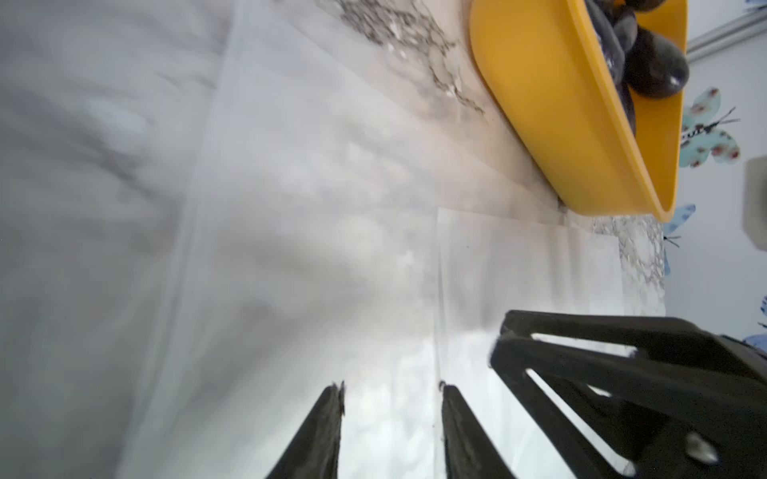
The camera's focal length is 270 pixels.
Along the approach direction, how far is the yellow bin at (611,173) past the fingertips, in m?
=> 0.142 metres
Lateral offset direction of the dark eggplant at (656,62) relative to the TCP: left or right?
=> Right
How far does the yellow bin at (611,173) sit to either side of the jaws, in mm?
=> Right: 170 millimetres
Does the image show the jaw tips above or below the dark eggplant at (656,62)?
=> Below
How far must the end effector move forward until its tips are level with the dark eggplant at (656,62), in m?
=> 0.259 metres
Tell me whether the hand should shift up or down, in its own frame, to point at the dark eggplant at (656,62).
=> Up
